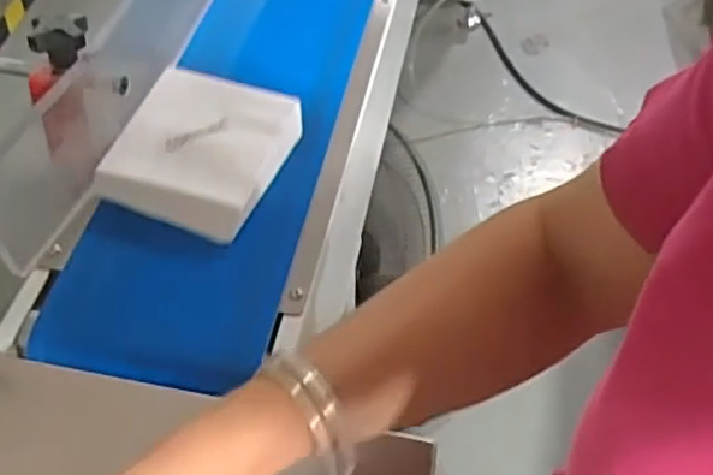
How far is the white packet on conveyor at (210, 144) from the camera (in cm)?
59.9
